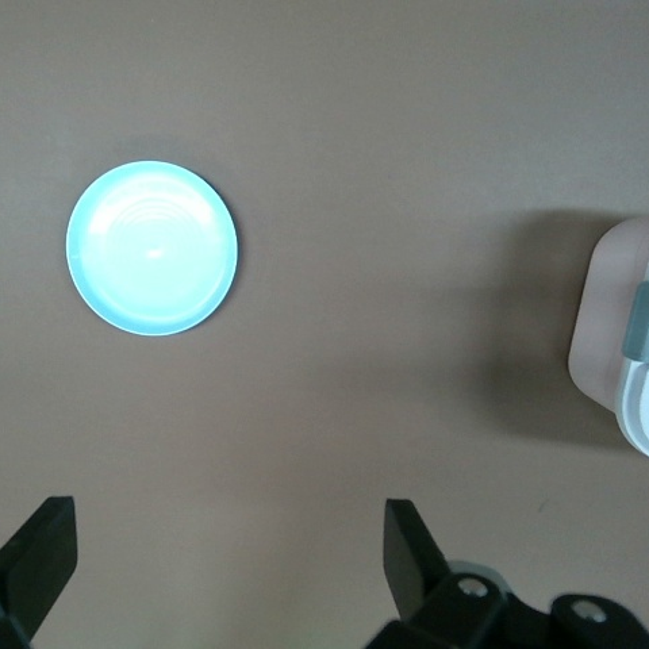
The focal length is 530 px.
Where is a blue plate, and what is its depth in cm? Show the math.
Position in the image: (152, 237)
Edge pixels: (152, 161), (152, 334)
Apparent span = 334 - 161 = 173 px
Physical span ~ 18.4 cm
Distance = focal length * physical span / apparent span = 530 * 18.4 / 173 = 56.4 cm
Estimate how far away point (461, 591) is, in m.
0.103
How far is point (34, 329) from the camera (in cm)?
59.7
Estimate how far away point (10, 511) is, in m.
0.639
